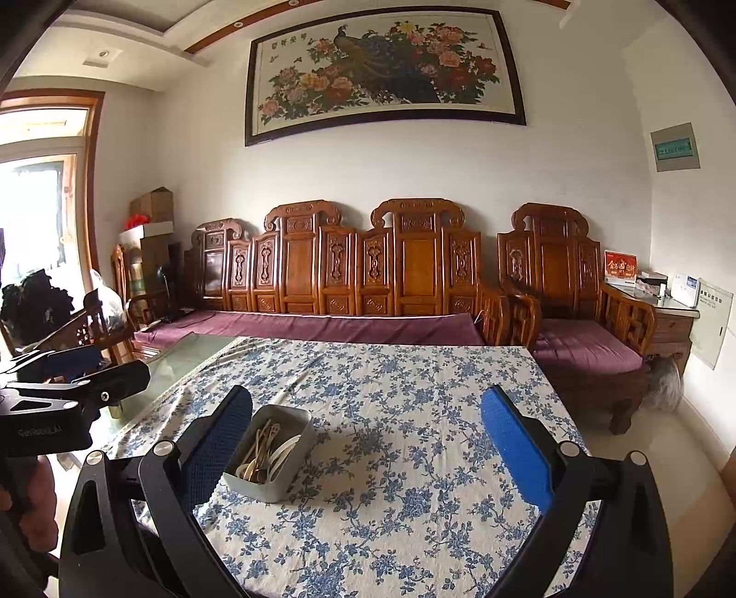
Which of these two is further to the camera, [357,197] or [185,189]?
[185,189]

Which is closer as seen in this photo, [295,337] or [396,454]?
[396,454]

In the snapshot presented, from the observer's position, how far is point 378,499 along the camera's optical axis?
388 mm

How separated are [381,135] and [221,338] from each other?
1.395 m

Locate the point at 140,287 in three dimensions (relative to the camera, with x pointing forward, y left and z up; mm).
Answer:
(1623, 1690, 175)

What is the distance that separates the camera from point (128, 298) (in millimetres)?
1499

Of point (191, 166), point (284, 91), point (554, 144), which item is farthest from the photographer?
point (191, 166)

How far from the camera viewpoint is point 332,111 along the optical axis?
1438mm

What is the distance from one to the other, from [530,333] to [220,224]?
2.008m

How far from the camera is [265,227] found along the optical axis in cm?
172.0

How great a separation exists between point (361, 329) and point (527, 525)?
116.1 cm

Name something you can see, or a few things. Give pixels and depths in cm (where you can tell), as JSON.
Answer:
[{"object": "side table", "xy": [666, 313]}, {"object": "tin", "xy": [275, 487], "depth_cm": 36.9}]

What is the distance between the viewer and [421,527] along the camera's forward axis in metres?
0.327

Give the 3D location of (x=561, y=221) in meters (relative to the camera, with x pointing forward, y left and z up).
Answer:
(1.313, -1.142, 0.519)

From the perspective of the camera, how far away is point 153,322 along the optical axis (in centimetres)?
153.1

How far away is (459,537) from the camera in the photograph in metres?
0.297

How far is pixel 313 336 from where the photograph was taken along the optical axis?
1.329m
